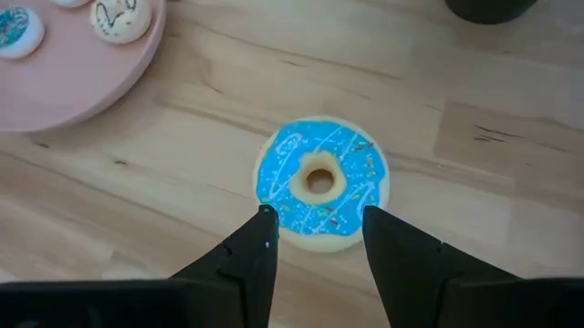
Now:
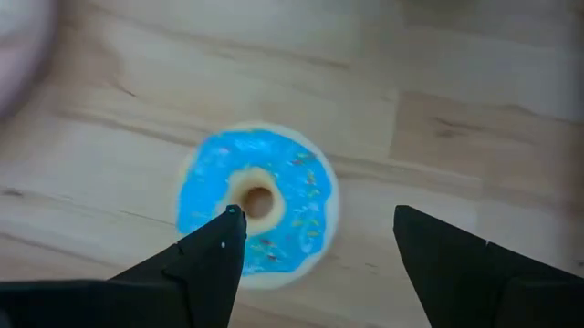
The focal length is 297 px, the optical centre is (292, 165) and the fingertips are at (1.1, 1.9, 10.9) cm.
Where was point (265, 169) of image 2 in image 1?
[331, 153]
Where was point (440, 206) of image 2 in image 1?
[477, 200]
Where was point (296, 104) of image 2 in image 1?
[355, 106]
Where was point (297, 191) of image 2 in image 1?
[357, 172]
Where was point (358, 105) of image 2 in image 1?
[408, 110]
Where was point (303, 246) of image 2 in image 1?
[360, 215]
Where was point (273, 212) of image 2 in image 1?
[334, 188]
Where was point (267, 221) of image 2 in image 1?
[329, 194]
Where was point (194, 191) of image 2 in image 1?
[273, 166]
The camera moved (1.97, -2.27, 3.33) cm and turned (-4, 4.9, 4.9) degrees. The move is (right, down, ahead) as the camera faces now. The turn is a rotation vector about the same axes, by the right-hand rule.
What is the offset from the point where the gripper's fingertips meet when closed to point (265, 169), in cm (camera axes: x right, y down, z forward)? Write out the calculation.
In image 1: (331, 153)
Lens distortion: small
With the camera's turn undone = (331, 153) rotated by (4, -4.9, -4.9) degrees = (304, 130)
Shift in x = 304 - 265 = 39 px
Pixels from centre = 304 - 292 = 12 px
Depth = (focal length × move right - pixels from centre × move ahead) / shift = (297 × 1.97 - 12 × 3.33) / 39 = (585.09 - 39.96) / 39 = 545.13 / 39 = 14.0 cm
Right of the camera = (x - centre x) × depth / focal length = (265 - 292) × 14.0 / 297 = -1.3 cm
Down from the camera = (y - centre y) × depth / focal length = (169 - 165) × 14.0 / 297 = 0.2 cm
From the fingertips = (right, down, depth) - fingertips = (-1.3, 0.2, 14.0) - (1.1, 1.9, 10.9) = (-2.4, -1.7, 3.1) cm
Between the fingers? no
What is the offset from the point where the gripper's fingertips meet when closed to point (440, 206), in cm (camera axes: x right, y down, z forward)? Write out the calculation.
In image 1: (477, 200)
Lens distortion: small
With the camera's turn undone = (477, 200) rotated by (4, -4.9, -4.9) degrees = (444, 164)
Shift in y = 164 - 206 = -42 px
Pixels from centre = 164 - 165 = -1 px
Depth = (focal length × move down - pixels from centre × move ahead) / shift = (297 × (-2.27) - (-1) × 3.33) / (-42) = (-674.19 - (-3.33)) / (-42) = -670.86 / (-42) = 16.0 cm
Right of the camera = (x - centre x) × depth / focal length = (440 - 292) × 16.0 / 297 = 8.0 cm
Down from the camera = (y - centre y) × depth / focal length = (206 - 165) × 16.0 / 297 = 2.2 cm
From the fingertips = (right, down, depth) - fingertips = (8.0, 2.2, 16.0) - (1.1, 1.9, 10.9) = (6.9, 0.3, 5.1) cm
Between the fingers? no
